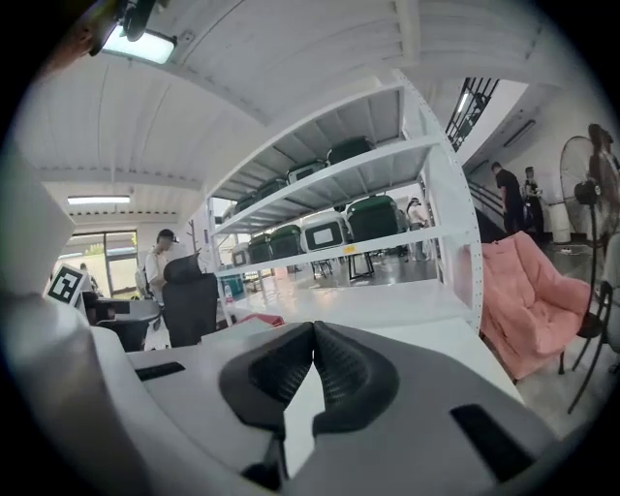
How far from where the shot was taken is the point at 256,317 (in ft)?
1.88

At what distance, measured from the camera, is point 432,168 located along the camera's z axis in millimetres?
859

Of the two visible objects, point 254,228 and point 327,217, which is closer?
point 327,217

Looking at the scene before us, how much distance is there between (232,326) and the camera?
47.9 cm

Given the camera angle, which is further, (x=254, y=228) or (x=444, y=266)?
(x=254, y=228)

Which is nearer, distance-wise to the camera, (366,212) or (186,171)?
(366,212)

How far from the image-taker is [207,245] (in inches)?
166.19

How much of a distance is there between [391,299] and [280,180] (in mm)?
1259

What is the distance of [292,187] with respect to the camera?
2.882 ft

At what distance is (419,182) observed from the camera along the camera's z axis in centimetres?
102.5

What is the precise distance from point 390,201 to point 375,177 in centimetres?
30.0

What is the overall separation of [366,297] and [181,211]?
15.642 ft

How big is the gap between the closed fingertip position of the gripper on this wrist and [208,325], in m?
0.98

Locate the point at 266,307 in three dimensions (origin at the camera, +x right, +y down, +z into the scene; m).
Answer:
(-0.416, 0.537, 1.288)

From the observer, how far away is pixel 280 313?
3.647ft

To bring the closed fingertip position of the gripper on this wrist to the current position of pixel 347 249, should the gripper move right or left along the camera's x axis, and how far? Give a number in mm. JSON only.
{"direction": "right", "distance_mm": 190}

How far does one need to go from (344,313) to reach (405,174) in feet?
3.69

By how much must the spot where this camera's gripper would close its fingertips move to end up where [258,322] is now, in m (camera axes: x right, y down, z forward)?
(-0.194, 0.218, 0.397)

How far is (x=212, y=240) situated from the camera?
146.8 cm

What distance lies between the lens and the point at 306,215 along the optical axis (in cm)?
160.2

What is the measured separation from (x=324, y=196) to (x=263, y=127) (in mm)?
1655

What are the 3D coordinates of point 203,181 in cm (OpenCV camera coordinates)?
(-230.3, -146.3, 256.8)

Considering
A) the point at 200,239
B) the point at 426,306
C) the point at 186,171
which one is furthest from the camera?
the point at 200,239

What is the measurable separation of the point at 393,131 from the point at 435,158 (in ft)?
1.47

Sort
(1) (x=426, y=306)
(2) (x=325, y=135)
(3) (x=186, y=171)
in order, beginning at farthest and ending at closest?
(3) (x=186, y=171)
(2) (x=325, y=135)
(1) (x=426, y=306)

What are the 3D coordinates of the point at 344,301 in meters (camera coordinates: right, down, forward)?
(0.269, 0.427, 1.160)

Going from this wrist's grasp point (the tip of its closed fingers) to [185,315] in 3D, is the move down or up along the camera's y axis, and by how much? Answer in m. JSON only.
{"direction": "down", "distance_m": 0.372}
